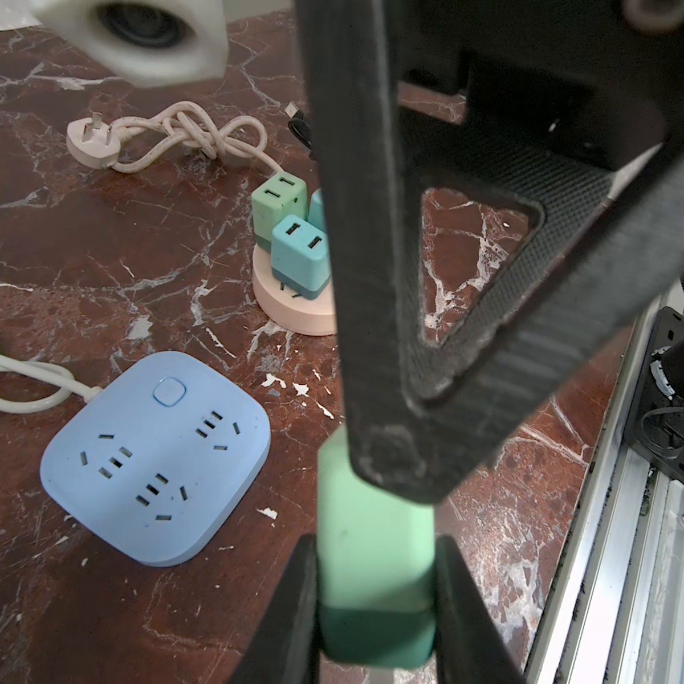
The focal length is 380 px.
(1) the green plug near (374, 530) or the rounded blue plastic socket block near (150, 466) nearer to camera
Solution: green plug
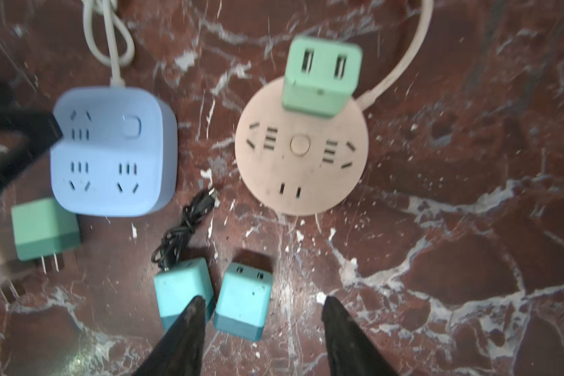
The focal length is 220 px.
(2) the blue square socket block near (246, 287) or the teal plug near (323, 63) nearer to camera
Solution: teal plug
